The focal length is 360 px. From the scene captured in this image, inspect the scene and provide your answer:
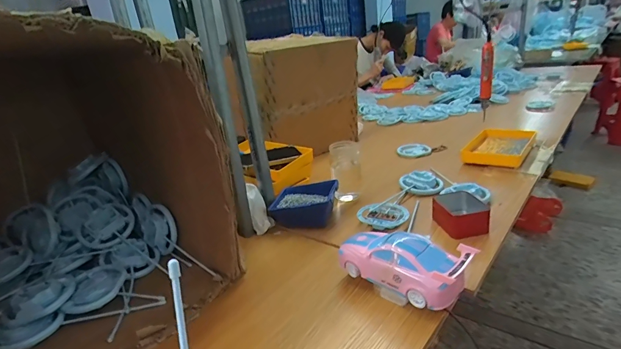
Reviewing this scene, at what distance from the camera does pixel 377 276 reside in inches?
21.09

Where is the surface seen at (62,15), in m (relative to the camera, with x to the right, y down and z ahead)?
(-0.267, -0.171, 0.388)

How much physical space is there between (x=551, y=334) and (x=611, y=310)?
0.911ft

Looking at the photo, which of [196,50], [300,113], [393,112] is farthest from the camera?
[393,112]

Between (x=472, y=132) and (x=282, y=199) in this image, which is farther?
(x=472, y=132)

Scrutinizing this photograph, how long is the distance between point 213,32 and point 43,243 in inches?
20.14

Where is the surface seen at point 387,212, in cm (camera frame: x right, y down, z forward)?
(16.2, 8.0, 75.6)

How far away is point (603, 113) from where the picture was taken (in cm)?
199.2

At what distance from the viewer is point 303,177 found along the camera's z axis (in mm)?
930

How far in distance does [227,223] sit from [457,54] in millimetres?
1557

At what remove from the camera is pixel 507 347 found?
1.265m

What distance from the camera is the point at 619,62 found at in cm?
161.1

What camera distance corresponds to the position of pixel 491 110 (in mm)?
1245

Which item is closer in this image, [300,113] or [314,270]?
[314,270]

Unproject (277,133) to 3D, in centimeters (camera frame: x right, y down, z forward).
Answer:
(-9.7, -12.3, 107.7)

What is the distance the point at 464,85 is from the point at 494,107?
288mm

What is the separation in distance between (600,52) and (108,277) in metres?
1.938

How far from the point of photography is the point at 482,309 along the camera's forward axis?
140.5 cm

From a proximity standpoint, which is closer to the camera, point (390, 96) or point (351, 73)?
point (351, 73)

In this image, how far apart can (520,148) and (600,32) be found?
0.821 metres

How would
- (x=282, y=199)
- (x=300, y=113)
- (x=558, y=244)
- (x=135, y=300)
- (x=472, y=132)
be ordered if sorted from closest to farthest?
(x=135, y=300)
(x=282, y=199)
(x=300, y=113)
(x=472, y=132)
(x=558, y=244)

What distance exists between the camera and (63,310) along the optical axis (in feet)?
1.900

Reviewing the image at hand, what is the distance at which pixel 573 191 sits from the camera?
1.909 m
